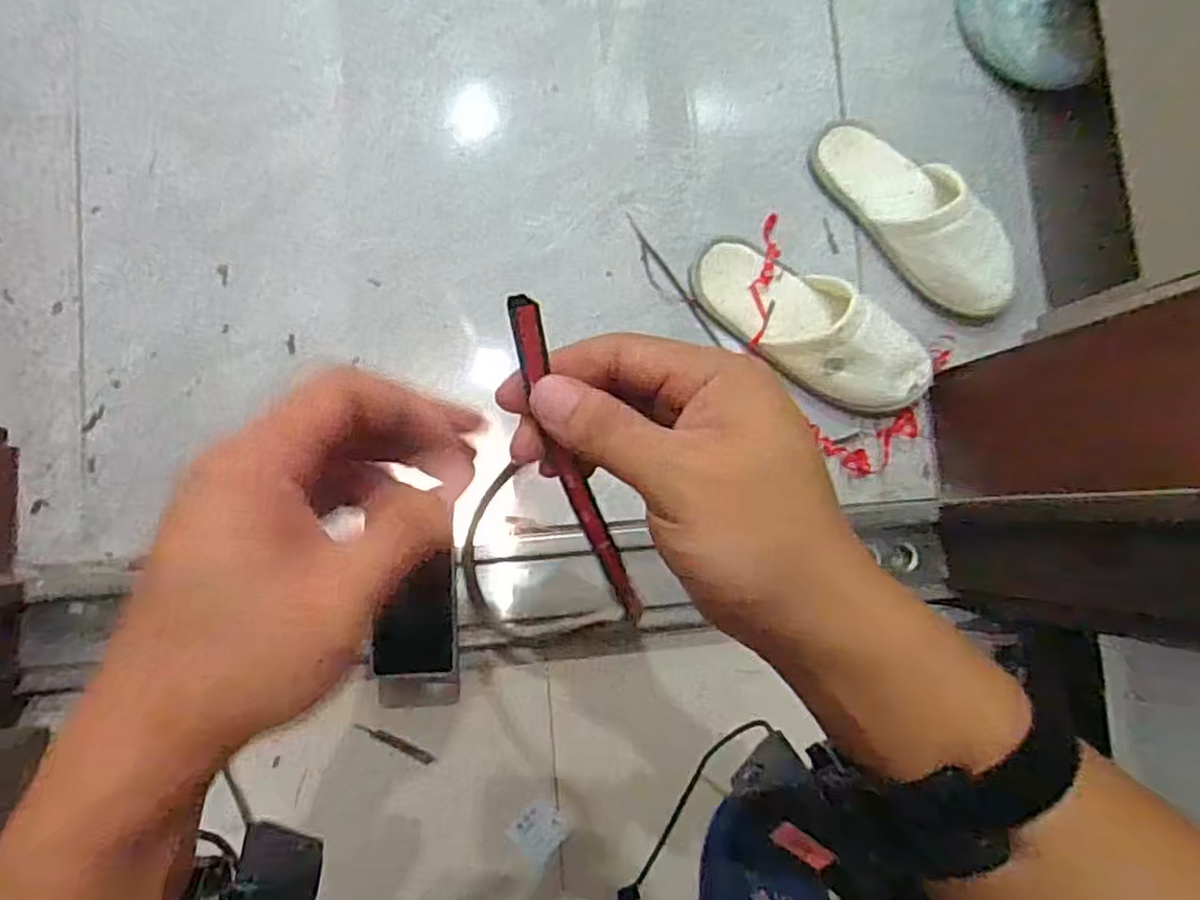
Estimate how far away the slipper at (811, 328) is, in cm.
73.1
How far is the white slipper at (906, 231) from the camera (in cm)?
74.9
